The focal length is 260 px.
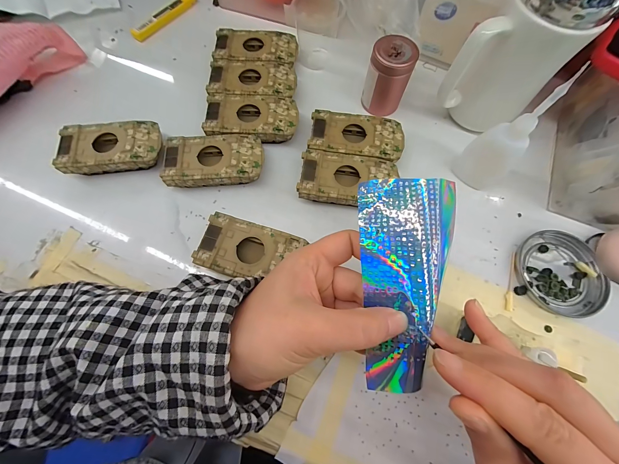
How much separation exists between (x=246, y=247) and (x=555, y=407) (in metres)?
0.211

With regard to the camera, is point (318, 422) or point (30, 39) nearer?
point (318, 422)

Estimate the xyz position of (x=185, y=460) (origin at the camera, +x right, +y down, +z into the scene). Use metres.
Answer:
(-0.104, 0.191, 0.222)

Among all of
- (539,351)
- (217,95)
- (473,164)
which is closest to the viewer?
(539,351)

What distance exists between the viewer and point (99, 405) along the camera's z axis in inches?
5.19

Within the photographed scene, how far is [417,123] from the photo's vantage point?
12.33 inches

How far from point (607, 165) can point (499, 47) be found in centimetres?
13.7

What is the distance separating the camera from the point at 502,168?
0.814ft

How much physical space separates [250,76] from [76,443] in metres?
0.401

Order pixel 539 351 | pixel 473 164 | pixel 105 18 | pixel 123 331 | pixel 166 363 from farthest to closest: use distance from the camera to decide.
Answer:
pixel 105 18 > pixel 473 164 > pixel 539 351 > pixel 123 331 > pixel 166 363

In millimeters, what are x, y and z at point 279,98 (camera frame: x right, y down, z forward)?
(-33, -146, 289)

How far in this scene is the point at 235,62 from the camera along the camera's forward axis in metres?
0.303

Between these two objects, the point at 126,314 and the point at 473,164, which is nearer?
the point at 126,314

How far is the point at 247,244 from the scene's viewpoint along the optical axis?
9.28 inches

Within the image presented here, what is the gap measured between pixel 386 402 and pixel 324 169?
0.691 ft

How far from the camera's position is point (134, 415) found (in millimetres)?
144

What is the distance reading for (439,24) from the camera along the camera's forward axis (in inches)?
12.00

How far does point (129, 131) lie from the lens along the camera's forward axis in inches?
10.58

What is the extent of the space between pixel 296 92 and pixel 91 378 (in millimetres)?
304

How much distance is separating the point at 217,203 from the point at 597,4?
340 millimetres

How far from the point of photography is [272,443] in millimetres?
205

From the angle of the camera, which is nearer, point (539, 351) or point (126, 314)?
point (126, 314)

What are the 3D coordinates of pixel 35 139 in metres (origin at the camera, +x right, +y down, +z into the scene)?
(-0.321, -0.109, 0.310)
